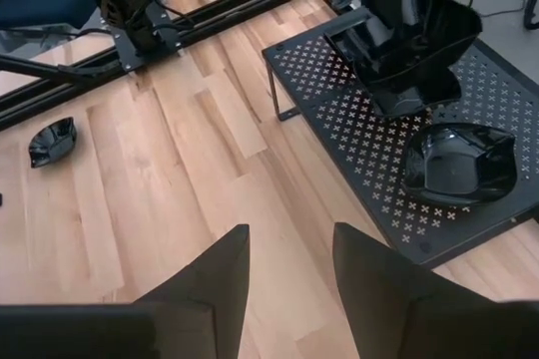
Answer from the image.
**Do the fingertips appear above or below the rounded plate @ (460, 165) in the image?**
below

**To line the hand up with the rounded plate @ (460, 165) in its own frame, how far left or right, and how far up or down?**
173mm right / 35mm down

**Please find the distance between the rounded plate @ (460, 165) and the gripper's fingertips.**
260mm

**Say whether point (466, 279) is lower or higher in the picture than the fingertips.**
lower

